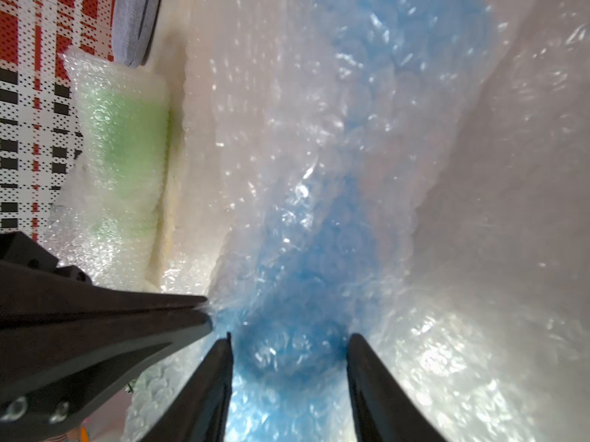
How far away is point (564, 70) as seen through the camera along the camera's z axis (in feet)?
0.353

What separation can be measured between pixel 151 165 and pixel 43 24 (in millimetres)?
373

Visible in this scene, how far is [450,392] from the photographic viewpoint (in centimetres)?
14.2

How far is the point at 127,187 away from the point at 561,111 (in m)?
0.379

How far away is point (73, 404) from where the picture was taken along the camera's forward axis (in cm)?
10.0

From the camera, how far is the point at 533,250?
0.119m

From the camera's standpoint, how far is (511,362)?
0.126 metres

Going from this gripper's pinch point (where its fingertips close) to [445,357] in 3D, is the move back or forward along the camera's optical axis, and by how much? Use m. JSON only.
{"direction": "forward", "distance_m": 0.047}

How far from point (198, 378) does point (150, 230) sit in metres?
0.320

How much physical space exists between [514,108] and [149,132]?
34.3 cm

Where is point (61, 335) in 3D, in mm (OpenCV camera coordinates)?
(-76, 35, 78)

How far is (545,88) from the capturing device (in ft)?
0.364

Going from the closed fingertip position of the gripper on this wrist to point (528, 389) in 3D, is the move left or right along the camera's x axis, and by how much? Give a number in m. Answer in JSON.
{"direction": "right", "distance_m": 0.113}

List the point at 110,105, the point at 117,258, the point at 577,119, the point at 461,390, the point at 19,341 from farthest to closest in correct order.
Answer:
the point at 117,258, the point at 110,105, the point at 461,390, the point at 577,119, the point at 19,341

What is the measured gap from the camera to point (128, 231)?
0.312m

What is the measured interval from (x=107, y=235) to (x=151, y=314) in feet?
0.879

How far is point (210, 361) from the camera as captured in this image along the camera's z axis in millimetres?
79

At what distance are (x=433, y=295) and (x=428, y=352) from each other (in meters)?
0.032

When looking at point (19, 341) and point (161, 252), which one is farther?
point (161, 252)

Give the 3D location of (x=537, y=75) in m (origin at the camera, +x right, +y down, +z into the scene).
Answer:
(0.106, -0.060, 0.112)

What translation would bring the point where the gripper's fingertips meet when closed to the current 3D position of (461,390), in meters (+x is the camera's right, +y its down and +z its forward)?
(0.093, 0.037, 0.043)

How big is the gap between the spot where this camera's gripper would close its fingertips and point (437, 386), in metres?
0.105

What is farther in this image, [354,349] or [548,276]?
[548,276]

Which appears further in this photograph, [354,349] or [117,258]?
[117,258]

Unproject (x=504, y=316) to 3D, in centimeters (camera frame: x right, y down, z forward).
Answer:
(10.3, 4.4, 12.7)

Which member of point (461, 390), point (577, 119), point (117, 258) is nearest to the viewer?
point (577, 119)

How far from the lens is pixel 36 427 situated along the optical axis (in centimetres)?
9.1
